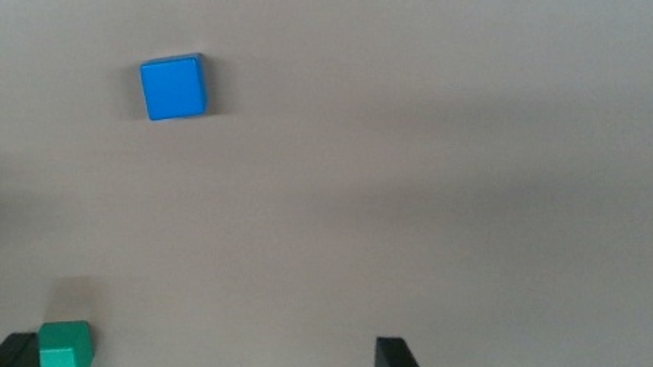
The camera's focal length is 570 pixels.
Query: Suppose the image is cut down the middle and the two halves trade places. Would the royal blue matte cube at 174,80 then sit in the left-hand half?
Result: no
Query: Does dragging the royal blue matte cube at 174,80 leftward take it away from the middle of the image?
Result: yes
